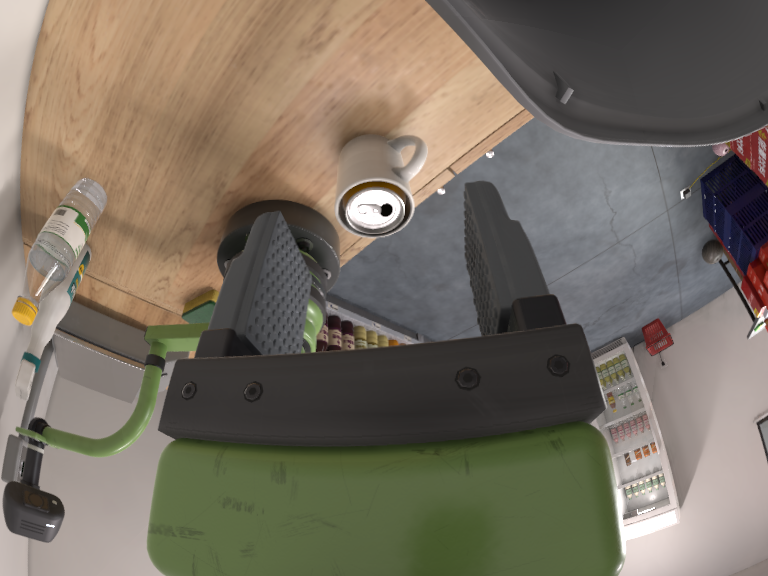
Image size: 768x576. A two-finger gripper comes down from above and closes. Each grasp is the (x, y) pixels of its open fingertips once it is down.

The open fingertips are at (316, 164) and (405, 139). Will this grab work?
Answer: No

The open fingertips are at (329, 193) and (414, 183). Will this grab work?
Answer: Yes

